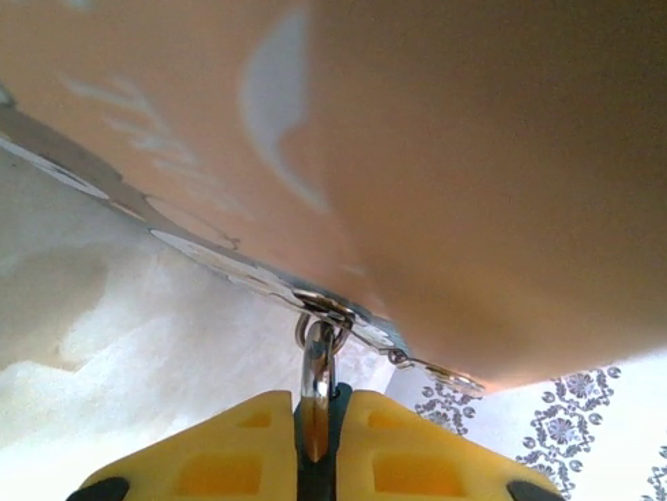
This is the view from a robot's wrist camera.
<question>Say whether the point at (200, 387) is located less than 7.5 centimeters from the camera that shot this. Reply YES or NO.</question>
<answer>NO.</answer>
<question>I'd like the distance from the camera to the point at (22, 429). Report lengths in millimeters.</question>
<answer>107 millimeters.</answer>
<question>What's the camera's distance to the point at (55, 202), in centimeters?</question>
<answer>9.1 centimeters.</answer>
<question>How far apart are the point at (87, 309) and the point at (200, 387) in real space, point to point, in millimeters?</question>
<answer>74 millimeters.</answer>
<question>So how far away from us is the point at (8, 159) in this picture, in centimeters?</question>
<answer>8.0 centimeters.</answer>
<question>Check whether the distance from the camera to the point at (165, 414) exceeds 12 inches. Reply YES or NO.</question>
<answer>NO.</answer>
